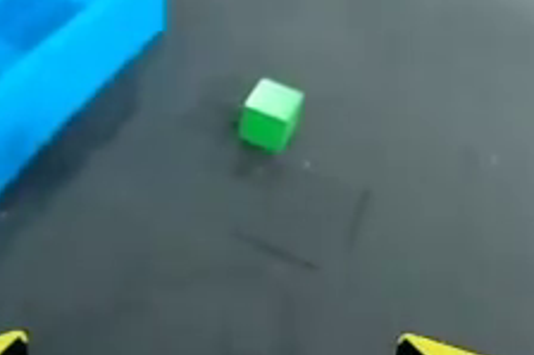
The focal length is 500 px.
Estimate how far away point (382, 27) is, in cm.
43.3
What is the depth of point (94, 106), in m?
0.338
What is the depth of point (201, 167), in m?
0.308
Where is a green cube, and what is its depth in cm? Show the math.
Pixel: (272, 108)
Edges: (260, 146), (280, 85)
Span in the image = √((280 - 260)² + (146 - 85)²) = 64 px
Physical span ≈ 4.1 cm
Depth = focal length · physical span / span in the image = 500 · 4.1 / 64 = 32.0 cm
